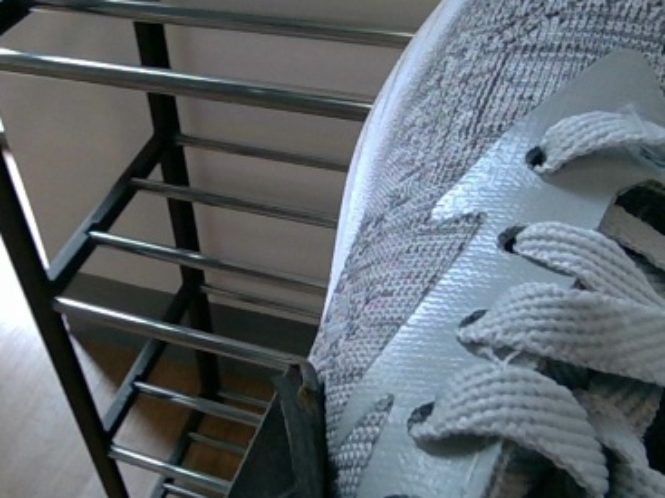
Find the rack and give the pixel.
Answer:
(131, 76)

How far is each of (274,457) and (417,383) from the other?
1.7 centimetres

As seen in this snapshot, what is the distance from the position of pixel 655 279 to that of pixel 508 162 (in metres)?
0.023

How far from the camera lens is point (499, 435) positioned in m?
0.072

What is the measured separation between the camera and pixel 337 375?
0.089m

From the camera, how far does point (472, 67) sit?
0.376ft

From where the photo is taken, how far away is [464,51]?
0.118 m

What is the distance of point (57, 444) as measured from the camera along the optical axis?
0.908 metres

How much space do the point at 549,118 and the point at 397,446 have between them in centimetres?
5.2

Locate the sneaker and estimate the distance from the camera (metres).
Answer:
(582, 93), 0.106 metres

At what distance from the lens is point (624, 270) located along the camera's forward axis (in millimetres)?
85

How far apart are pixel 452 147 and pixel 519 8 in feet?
0.100

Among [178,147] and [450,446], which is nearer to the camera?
[450,446]

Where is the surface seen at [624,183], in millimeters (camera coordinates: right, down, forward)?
(35, -8, 91)

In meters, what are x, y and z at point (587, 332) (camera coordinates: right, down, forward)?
(0.026, 0.009, 0.079)

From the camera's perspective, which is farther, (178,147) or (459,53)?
(178,147)

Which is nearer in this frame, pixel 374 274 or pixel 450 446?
pixel 450 446

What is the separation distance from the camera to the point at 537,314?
0.079 m

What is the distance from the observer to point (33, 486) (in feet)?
2.825
